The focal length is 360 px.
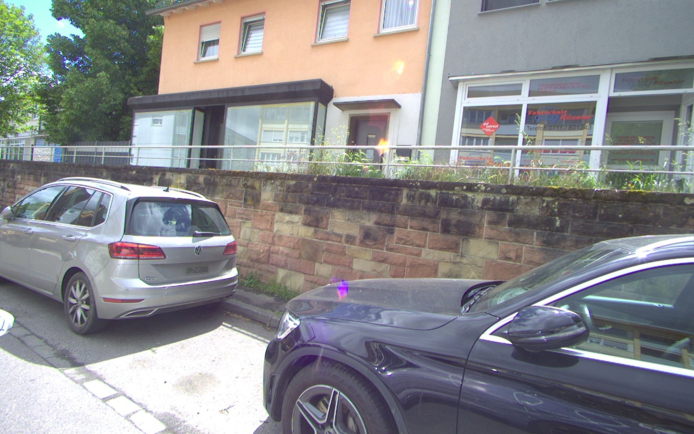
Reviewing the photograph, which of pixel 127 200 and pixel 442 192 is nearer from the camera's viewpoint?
pixel 127 200

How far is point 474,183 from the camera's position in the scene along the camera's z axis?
445cm

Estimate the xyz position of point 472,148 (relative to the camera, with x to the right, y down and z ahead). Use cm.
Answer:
(150, -90, 429)

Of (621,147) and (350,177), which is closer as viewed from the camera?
(621,147)

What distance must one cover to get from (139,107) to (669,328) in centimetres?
1541

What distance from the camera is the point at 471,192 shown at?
4201 millimetres

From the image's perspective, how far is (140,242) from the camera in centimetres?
360

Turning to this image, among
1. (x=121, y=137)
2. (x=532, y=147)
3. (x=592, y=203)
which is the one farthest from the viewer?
(x=121, y=137)

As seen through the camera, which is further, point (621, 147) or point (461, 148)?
point (461, 148)

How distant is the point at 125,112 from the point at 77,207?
15.1 metres

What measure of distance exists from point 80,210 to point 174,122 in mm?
9512

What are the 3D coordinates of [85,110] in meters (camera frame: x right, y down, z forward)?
(-10.19, -4.33, 13.82)

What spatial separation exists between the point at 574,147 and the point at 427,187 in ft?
5.25

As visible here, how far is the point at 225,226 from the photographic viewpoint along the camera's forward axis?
462 cm

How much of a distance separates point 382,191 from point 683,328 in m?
3.15

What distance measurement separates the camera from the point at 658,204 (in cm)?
331

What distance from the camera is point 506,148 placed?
13.5 ft

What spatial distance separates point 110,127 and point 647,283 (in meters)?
18.2

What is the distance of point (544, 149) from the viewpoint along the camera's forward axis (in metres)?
3.92

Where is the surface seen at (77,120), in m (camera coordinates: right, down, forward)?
(-10.55, -3.99, 13.88)

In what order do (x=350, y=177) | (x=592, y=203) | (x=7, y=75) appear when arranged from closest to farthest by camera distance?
(x=592, y=203)
(x=350, y=177)
(x=7, y=75)

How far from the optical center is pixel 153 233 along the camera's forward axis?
3750 mm

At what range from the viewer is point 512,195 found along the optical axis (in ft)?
12.9
